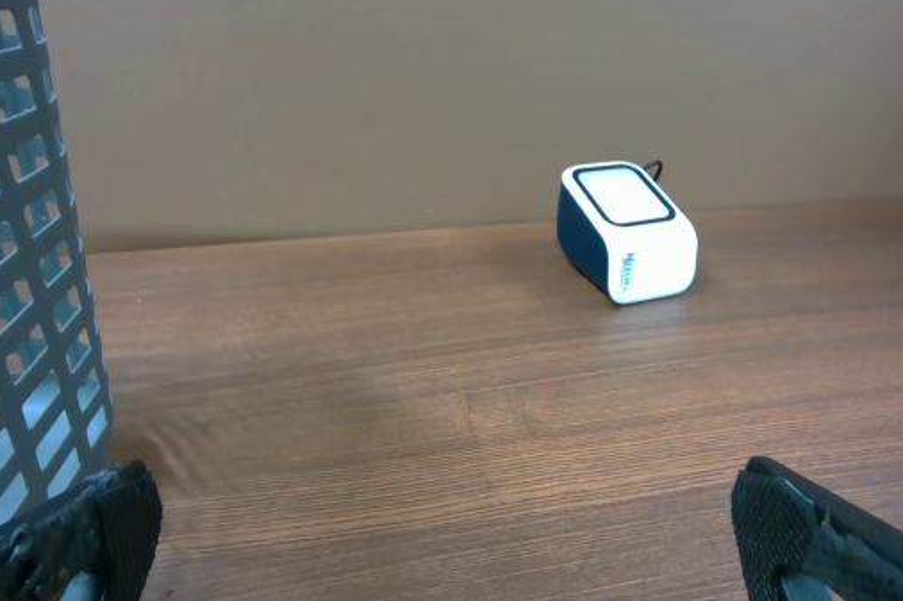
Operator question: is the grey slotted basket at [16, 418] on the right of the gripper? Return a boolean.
False
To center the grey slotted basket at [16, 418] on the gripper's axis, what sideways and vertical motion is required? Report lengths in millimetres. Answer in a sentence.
The gripper should go 167 millimetres to the left and 72 millimetres down.
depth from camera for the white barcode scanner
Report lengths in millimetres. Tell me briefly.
About 476 millimetres.
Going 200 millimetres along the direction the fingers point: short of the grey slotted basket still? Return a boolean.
False
